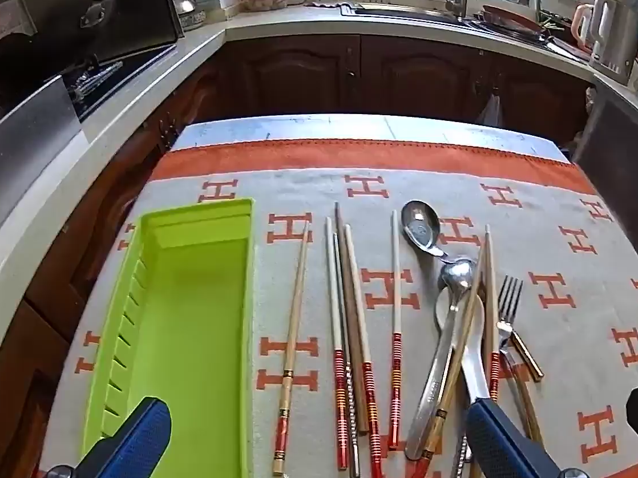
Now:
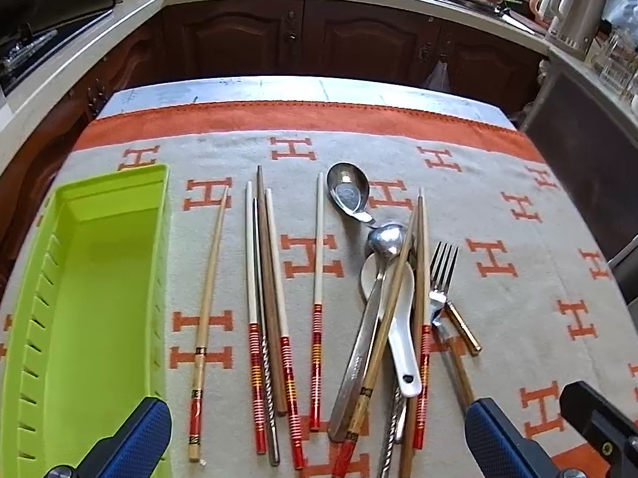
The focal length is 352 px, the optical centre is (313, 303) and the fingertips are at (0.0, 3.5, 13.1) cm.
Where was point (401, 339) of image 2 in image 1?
[473, 366]
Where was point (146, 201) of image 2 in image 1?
[231, 232]
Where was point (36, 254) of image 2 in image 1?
[123, 277]
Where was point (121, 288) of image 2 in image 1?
[206, 312]
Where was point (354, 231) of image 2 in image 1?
[428, 265]
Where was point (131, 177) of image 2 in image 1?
[216, 209]
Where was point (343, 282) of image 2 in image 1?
[419, 313]
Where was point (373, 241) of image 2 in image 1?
[446, 275]
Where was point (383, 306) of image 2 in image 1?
[457, 335]
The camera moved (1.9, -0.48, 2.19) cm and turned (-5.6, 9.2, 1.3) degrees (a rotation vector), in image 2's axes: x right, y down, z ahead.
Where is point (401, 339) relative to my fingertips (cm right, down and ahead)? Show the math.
In image 1: (473, 366)
Lens distortion: too large to triangulate
Depth by eye ≈ 23.6 cm
Right of the camera = (x - centre x) * depth / focal length = (401 - 313) * 23.6 / 352 = 5.9 cm
Down from the camera = (y - centre y) * depth / focal length = (339 - 303) * 23.6 / 352 = 2.4 cm
Offset = (right, down, depth) - fingertips = (5.9, 2.4, 23.6) - (0.0, 3.5, 13.1) = (5.9, -1.1, 10.5) cm
Would the fingertips close on that exact spot? no
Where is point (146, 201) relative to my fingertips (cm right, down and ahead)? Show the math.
In image 1: (231, 232)
Lens distortion: too large to triangulate
Depth by eye ≈ 28.9 cm
Right of the camera ≈ -15.4 cm
Down from the camera ≈ -9.4 cm
Offset = (right, down, depth) - fingertips = (-15.4, -9.4, 28.9) - (0.0, 3.5, 13.1) = (-15.4, -12.9, 15.8) cm
Would the fingertips close on that exact spot? no
